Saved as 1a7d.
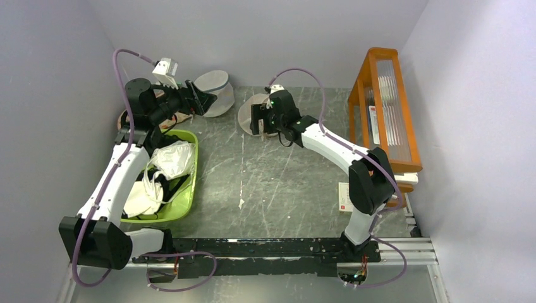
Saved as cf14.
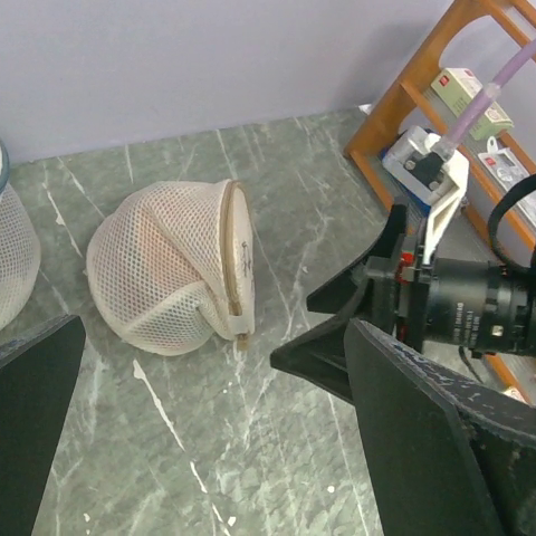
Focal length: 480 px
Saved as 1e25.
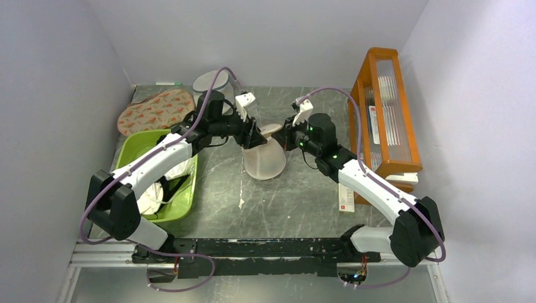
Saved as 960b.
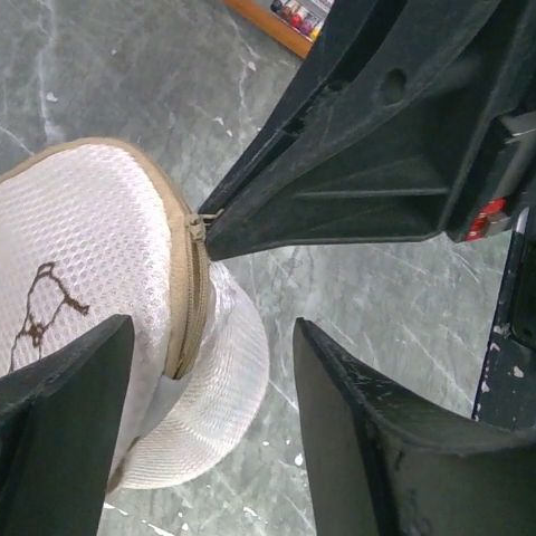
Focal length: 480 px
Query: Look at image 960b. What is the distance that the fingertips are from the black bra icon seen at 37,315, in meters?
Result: Approximately 0.076m
